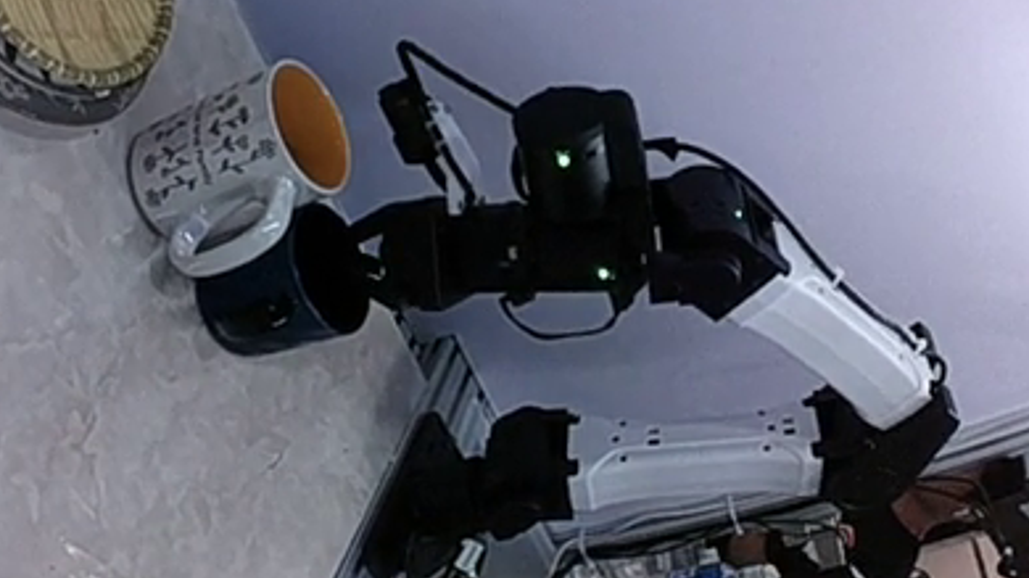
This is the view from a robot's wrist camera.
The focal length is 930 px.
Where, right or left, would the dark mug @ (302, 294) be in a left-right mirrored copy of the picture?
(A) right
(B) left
A
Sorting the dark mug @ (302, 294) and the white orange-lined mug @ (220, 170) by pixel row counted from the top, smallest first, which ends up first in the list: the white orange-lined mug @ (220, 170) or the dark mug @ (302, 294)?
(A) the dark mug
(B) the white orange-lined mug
B
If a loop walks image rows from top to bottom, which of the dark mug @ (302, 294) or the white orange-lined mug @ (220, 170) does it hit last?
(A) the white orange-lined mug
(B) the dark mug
B
